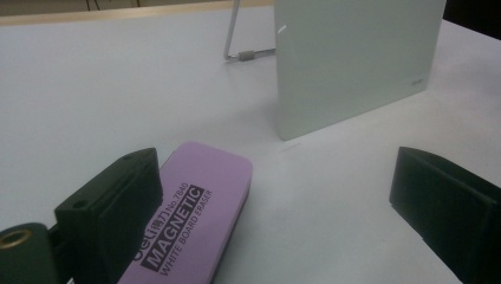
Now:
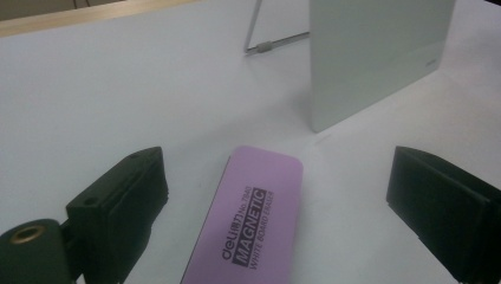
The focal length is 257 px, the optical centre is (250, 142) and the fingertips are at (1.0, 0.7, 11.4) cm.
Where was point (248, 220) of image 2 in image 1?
[174, 219]
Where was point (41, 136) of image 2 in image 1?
out of view
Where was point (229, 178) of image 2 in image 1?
[166, 172]
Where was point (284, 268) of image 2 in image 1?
[201, 277]
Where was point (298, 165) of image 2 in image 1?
[247, 165]
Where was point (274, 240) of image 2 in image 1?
[197, 244]
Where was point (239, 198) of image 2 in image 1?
[171, 194]
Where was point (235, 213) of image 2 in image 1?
[162, 210]
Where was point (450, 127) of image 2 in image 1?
[434, 146]
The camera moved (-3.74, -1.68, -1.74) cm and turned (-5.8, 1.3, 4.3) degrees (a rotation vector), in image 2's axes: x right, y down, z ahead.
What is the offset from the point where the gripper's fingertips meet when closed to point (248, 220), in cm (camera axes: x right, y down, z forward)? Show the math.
In image 1: (174, 219)
Lens distortion: small
Corrected for the turn = (174, 219) rotated by (5.8, -1.3, -4.3) degrees = (175, 197)
Parallax in x = 175 − 248 = -73 px
Pixels from centre = 175 − 250 = -75 px
Depth = (focal length × move right − pixels from centre × move ahead) / parallax = (257 × (-3.74) − (-75) × (-1.74)) / (-73) = (-961.18 − 130.5) / (-73) = -1091.68 / (-73) = 15.0 cm
Right of the camera = (x − centre x) × depth / focal length = (248 − 250) × 15.0 / 257 = -0.1 cm
Down from the camera = (y − centre y) × depth / focal length = (220 − 142) × 15.0 / 257 = 4.6 cm
Offset = (right, down, depth) − fingertips = (-0.1, 4.6, 15.0) − (1.0, 0.7, 11.4) = (-1.1, 3.9, 3.6) cm
Would the fingertips close on that exact spot? no
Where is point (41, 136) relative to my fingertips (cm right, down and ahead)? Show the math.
In image 1: out of view, so can't triangulate
Estimated depth ≈ 21.2 cm
Right of the camera ≈ -17.4 cm
Down from the camera ≈ -0.5 cm
Offset = (right, down, depth) − fingertips = (-17.4, -0.5, 21.2) − (1.0, 0.7, 11.4) = (-18.4, -1.2, 9.8) cm
Would the fingertips close on that exact spot? no
